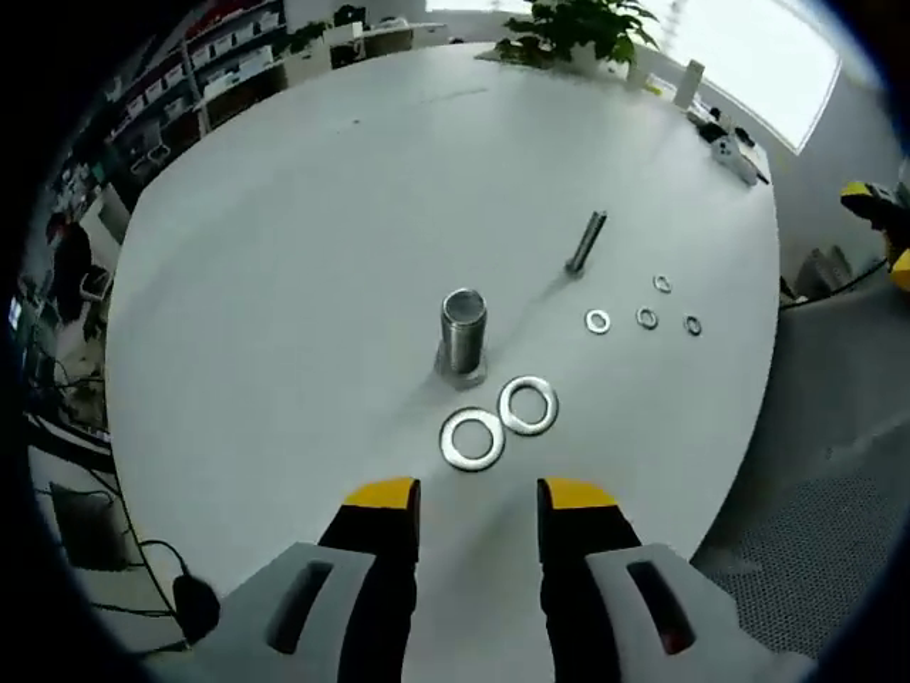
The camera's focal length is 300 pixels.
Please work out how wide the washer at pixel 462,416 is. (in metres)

0.036 m

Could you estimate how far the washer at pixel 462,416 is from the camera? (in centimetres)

16.8 cm

